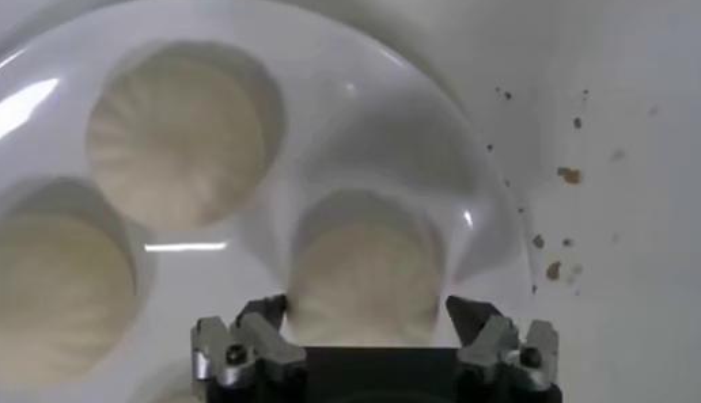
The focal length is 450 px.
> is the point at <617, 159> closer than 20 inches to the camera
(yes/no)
yes
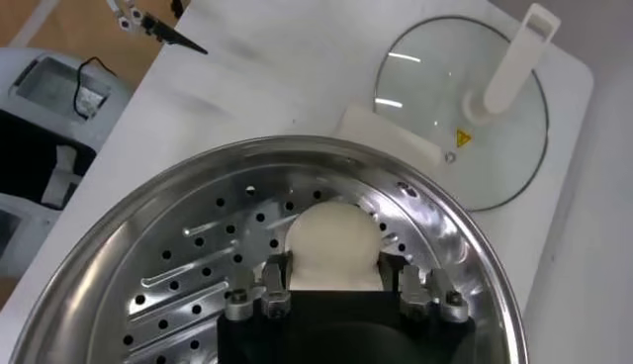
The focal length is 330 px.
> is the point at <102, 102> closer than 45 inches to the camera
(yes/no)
yes
